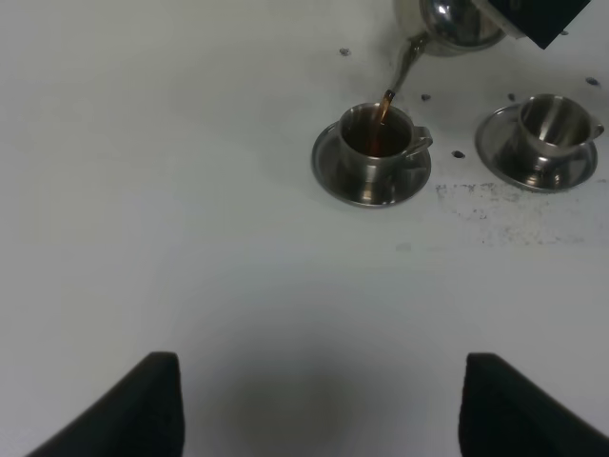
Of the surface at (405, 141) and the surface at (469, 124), the surface at (405, 141) is higher.
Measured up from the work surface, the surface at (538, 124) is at 23mm.
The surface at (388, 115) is 37mm above the work surface.
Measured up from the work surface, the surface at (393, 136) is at 29mm.
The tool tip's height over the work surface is 222mm.
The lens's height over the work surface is 341mm.
